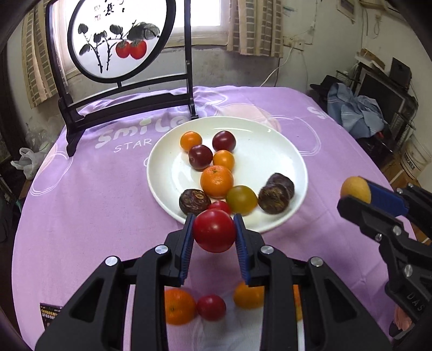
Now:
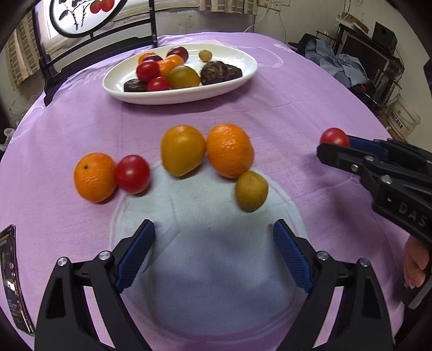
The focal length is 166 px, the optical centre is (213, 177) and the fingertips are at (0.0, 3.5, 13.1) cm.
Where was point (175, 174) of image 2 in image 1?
[245, 307]
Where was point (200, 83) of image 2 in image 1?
[257, 206]
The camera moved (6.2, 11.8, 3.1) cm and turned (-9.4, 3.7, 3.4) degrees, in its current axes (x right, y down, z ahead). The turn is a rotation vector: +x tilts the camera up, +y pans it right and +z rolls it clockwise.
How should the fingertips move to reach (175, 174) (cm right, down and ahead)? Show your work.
Same point in image 1: (245, 307)
Lens distortion: too large to triangulate
Depth ≈ 12.8 cm
Right of the camera = (x − centre x) × depth ÷ focal length = (175 − 213) × 12.8 ÷ 166 = -2.9 cm
Down from the camera = (y − centre y) × depth ÷ focal length = (174 − 177) × 12.8 ÷ 166 = -0.2 cm
Offset = (right, down, depth) − fingertips = (-2.9, -0.2, 12.8) − (0.0, 3.5, 13.1) = (-2.9, -3.7, -0.3) cm
If I closed now, would that point be between the fingertips? no
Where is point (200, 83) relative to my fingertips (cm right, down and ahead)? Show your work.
Same point in image 1: (257, 206)
Lens distortion: too large to triangulate
Depth ≈ 19.2 cm
Right of the camera ≈ -1.7 cm
Down from the camera ≈ -12.3 cm
Offset = (right, down, depth) − fingertips = (-1.7, -12.3, 19.2) − (0.0, 3.5, 13.1) = (-1.7, -15.8, 6.1) cm
If I closed now, would that point be between the fingertips? no
